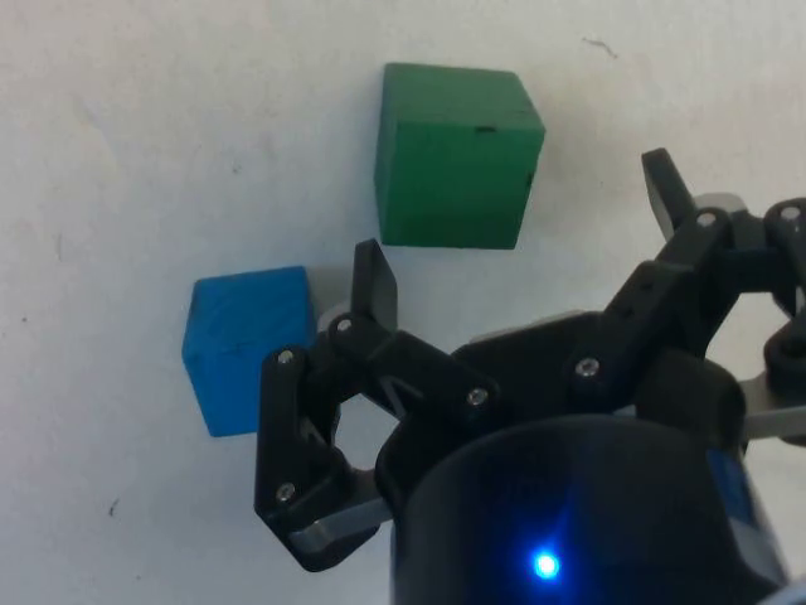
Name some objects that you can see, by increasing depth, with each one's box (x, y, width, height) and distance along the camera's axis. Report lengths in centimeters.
1. green cube: [375, 63, 170, 185], 25.1 cm
2. blue cube: [183, 267, 133, 169], 31.0 cm

